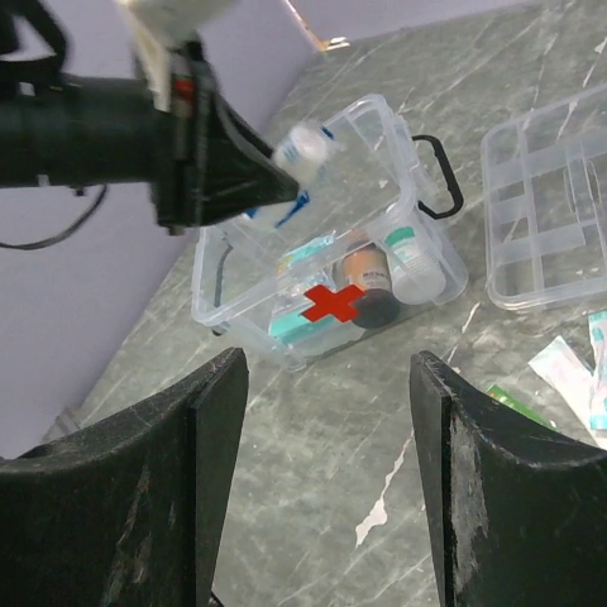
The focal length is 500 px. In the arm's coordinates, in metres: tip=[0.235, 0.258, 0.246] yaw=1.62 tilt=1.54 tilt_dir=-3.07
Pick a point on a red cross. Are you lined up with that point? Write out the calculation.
Red cross: at (330, 304)
Spot straight below the gripper: (555, 519)
Error right in the picture ≈ -0.125 m
Error up in the picture ≈ 0.175 m
Picture right, in the arm's axes = (cos(yaw), sin(yaw)) = (cos(1.62), sin(1.62)) = (-0.049, 0.999)
Picture up, in the arm's axes = (-sin(yaw), cos(yaw)) = (-0.999, -0.049)
Move = error right × picture right + error up × picture up = -0.125 × (-0.049, 0.999) + 0.175 × (-0.999, -0.049) = (-0.169, -0.133) m
Target = tip + move = (0.235, 0.258) + (-0.169, -0.133) = (0.066, 0.125) m
Length of the move = √((-0.169)² + (-0.133)²) = 0.215 m
Lined up (within 0.02 m)? 0.215 ≥ 0.02, so no
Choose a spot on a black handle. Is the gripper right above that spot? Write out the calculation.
Black handle: at (443, 163)
Spot straight below the gripper: (555, 519)
Error right in the picture ≈ -0.005 m
Error up in the picture ≈ 0.269 m
Picture right, in the arm's axes = (cos(yaw), sin(yaw)) = (cos(1.62), sin(1.62)) = (-0.049, 0.999)
Picture up, in the arm's axes = (-sin(yaw), cos(yaw)) = (-0.999, -0.049)
Move = error right × picture right + error up × picture up = -0.005 × (-0.049, 0.999) + 0.269 × (-0.999, -0.049) = (-0.268, -0.018) m
Target = tip + move = (0.235, 0.258) + (-0.268, -0.018) = (-0.033, 0.240) m
Length of the move = √((-0.268)² + (-0.018)²) = 0.269 m
Lined up (within 0.02 m)? 0.269 ≥ 0.02, so no
